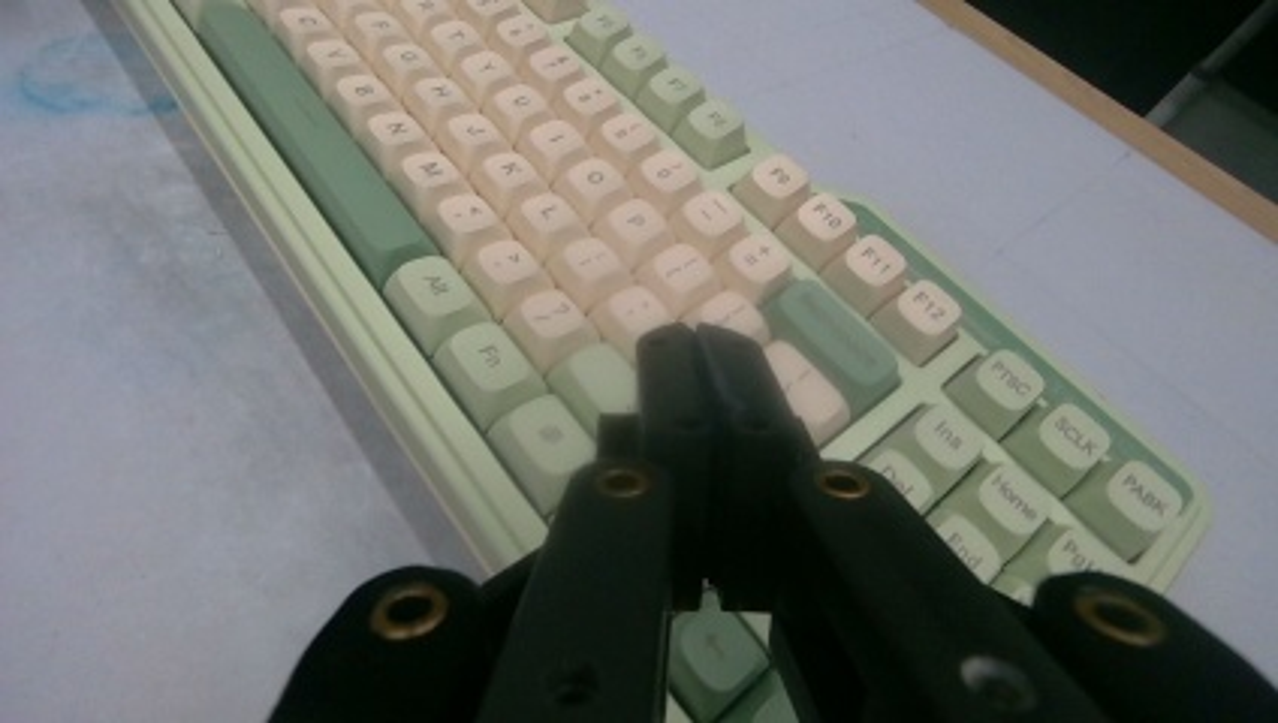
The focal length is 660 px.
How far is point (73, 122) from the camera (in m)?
0.197
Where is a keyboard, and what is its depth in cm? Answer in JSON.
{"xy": [519, 203], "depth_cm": 17.8}
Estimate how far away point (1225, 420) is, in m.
0.232
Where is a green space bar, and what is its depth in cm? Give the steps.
Position in the image: (384, 236)
Edges: (285, 156), (332, 119)
Size in pixels = sqrt((332 - 285)^2 + (156 - 119)^2) = 60 px
True size: about 1.6 cm
Distance from the camera = focal length * true size / size in pixels = 660 * 1.6 / 60 = 17.6 cm
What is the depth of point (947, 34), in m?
0.368
